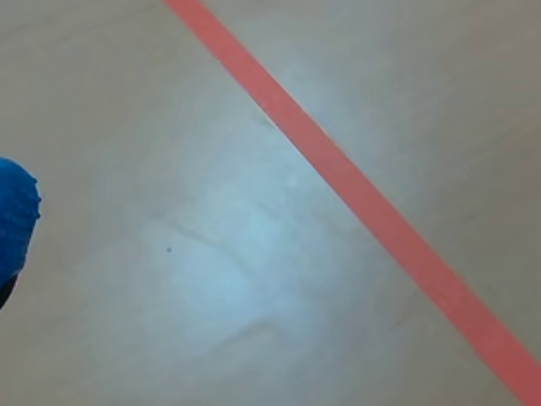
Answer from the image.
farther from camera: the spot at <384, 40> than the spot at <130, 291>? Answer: Yes.
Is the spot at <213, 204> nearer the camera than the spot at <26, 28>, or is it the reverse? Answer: spot at <213, 204>
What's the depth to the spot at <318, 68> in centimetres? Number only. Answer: 39.8
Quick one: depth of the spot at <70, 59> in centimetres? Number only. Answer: 39.3
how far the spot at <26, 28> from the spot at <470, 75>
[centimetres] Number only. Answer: 26.9
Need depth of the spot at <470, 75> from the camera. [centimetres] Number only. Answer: 40.0
